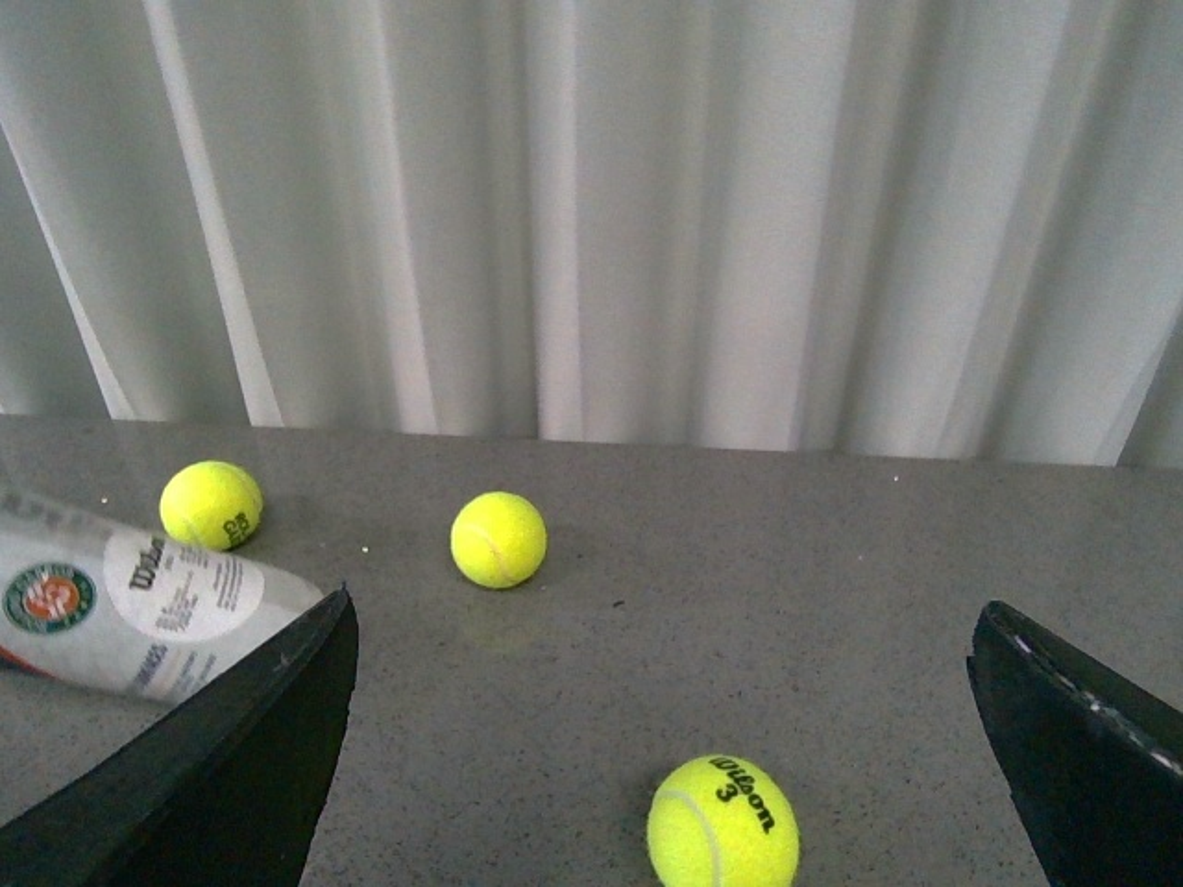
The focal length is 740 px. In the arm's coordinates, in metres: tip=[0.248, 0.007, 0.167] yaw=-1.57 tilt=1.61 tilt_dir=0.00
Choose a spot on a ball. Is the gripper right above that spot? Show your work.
Ball: at (721, 817)
Going straight down, the gripper lands: below the picture
Error right in the picture ≈ 0.041 m
Error up in the picture ≈ 0.124 m
Picture right, in the arm's axes = (cos(yaw), sin(yaw)) = (cos(-1.57), sin(-1.57)) = (0.001, -1.000)
Picture up, in the arm's axes = (-sin(yaw), cos(yaw)) = (1.000, 0.001)
Move = error right · picture right + error up · picture up = 0.041 · (0.001, -1.000) + 0.124 · (1.000, 0.001) = (0.124, -0.041) m
New position = tip + move = (0.248, 0.007) + (0.124, -0.041) = (0.372, -0.034) m
Distance to move = √(0.124² + (-0.041)²) = 0.131 m
Lined up (within 0.02 m)? 0.131 ≥ 0.02, so no
